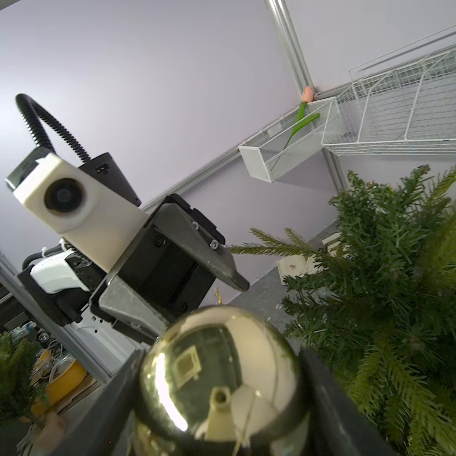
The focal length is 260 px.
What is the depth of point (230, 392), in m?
0.065
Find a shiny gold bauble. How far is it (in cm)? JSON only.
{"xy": [220, 382], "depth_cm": 6.6}
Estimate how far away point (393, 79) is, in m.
0.542
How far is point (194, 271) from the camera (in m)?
0.172
